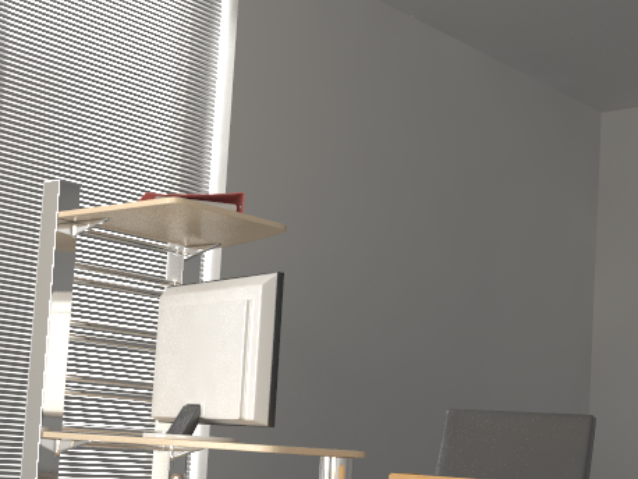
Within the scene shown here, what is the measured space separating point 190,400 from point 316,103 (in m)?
2.60

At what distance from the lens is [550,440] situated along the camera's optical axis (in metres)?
3.84

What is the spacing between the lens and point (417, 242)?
6.01 metres

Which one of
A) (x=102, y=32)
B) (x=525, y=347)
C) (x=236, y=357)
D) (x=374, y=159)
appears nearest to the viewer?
(x=236, y=357)

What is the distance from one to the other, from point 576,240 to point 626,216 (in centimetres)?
35

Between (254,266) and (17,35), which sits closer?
(17,35)

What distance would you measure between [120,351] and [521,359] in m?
2.76

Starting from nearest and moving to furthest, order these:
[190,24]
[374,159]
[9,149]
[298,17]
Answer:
[9,149], [190,24], [298,17], [374,159]

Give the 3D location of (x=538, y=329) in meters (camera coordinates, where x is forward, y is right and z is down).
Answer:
(6.83, 1.21, 0.50)

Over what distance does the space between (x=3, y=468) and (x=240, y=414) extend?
1.58 meters

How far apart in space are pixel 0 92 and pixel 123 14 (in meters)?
0.67

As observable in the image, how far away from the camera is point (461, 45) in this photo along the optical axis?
6.41m

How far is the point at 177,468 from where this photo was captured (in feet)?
11.7

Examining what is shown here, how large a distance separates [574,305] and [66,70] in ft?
12.1

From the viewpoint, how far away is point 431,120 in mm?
6159

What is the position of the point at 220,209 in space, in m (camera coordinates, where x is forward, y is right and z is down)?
(3.10, -0.25, -0.07)

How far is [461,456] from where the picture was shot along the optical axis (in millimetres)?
3933

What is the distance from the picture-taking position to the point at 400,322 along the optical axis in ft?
19.3

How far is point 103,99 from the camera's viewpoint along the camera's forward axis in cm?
466

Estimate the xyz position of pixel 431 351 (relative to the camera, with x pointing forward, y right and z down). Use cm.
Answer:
(604, 55, 55)

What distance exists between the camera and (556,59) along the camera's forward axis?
6593 millimetres

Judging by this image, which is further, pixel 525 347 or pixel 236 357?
pixel 525 347

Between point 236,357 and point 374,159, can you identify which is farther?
point 374,159
